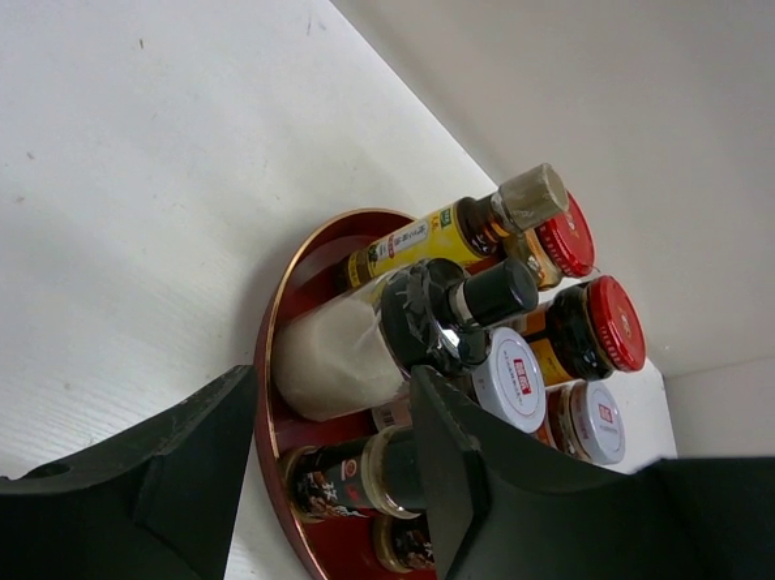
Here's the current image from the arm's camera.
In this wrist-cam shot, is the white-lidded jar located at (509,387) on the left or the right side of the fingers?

Right

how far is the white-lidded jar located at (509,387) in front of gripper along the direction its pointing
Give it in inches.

Roughly 2.6 inches

